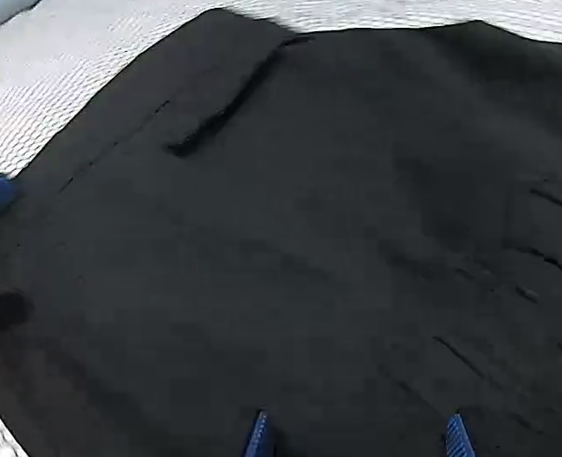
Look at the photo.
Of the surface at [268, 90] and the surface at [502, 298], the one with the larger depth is the surface at [268, 90].
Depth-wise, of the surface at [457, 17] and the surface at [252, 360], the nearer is the surface at [252, 360].
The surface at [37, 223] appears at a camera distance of 224 mm.
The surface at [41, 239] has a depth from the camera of 215 mm.
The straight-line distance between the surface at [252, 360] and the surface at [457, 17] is 318 mm.
